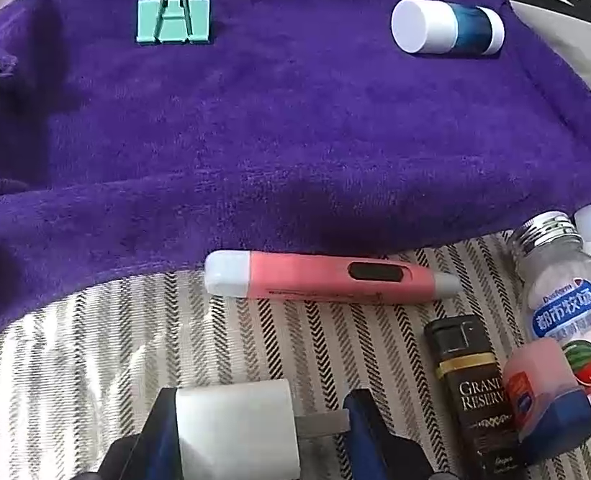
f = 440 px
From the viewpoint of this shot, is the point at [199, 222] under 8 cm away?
no
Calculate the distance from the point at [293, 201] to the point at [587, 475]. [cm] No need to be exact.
around 15 cm
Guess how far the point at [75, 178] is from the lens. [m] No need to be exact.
around 0.16 m
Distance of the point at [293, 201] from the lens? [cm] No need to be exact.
around 14 cm
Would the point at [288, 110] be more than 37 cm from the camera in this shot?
no
